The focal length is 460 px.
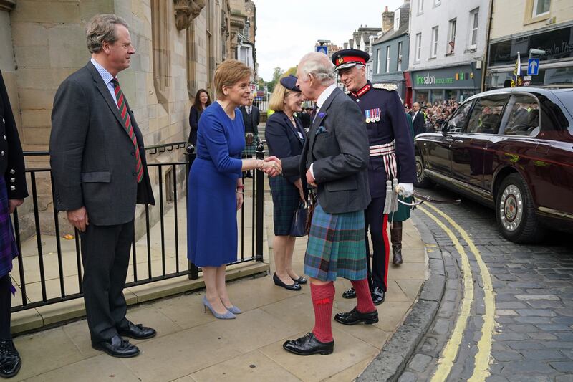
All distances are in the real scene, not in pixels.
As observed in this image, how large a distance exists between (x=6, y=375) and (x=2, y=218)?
970mm

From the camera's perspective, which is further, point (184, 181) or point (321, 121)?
point (184, 181)

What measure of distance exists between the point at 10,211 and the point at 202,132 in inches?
54.6

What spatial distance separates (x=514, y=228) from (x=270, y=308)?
3924mm

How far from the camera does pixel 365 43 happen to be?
49.8m

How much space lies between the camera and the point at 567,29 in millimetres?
15586

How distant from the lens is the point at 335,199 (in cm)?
308

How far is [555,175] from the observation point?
521 cm

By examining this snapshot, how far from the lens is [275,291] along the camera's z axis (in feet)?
14.4

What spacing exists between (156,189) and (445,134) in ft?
17.0

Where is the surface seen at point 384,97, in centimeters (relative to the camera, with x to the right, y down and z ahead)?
(88, -83, 405)

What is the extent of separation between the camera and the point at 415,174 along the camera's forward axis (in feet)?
13.7

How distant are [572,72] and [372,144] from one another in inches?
590

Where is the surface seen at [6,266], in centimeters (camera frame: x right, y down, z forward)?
(-172, 47, 281)

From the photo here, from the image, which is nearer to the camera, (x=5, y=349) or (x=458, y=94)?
(x=5, y=349)

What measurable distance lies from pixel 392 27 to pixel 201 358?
134 feet

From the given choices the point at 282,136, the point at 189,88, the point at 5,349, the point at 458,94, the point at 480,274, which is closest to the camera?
the point at 5,349

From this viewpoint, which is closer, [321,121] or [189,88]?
[321,121]

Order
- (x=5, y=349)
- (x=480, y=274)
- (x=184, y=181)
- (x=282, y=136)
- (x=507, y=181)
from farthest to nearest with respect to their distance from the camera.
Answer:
(x=184, y=181), (x=507, y=181), (x=480, y=274), (x=282, y=136), (x=5, y=349)

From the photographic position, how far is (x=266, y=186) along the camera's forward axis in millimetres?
10500

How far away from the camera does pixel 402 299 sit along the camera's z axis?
14.2ft

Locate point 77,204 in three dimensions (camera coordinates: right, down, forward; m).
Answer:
(-1.29, 0.08, 2.82)

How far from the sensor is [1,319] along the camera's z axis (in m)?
2.89
